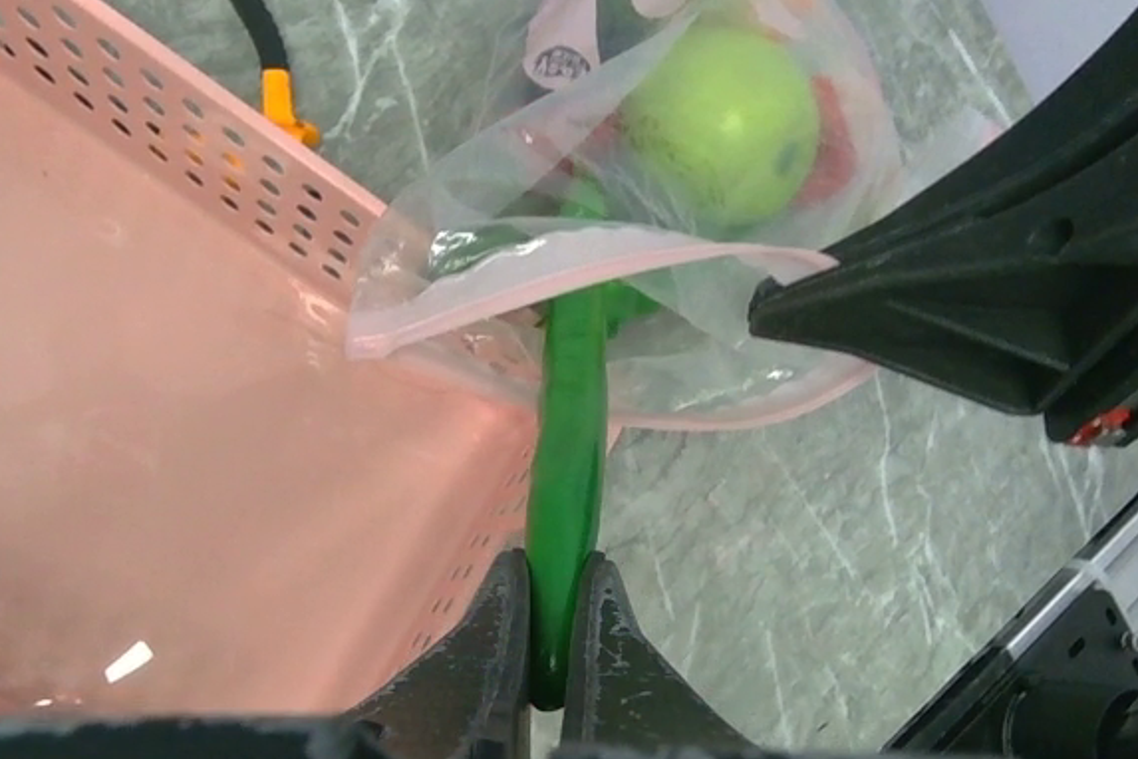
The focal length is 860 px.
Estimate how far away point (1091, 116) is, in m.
0.18
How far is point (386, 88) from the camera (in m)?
0.38
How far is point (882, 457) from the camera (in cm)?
46.2
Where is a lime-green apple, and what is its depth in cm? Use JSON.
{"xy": [719, 122], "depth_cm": 25.0}
